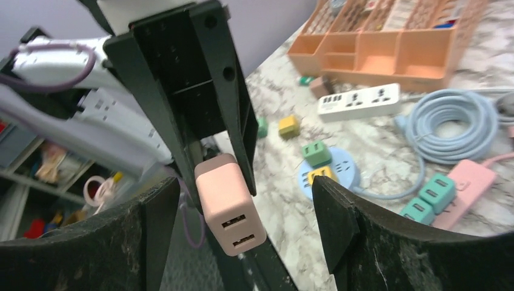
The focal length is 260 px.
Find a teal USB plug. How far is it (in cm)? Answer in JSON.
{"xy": [437, 193], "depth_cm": 32.5}
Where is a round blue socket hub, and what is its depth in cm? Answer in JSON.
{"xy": [343, 166], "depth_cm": 46.5}
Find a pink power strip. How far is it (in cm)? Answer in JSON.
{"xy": [473, 177], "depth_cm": 35.2}
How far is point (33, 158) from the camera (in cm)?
210.9
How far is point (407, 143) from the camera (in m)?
0.452
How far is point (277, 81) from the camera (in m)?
0.738
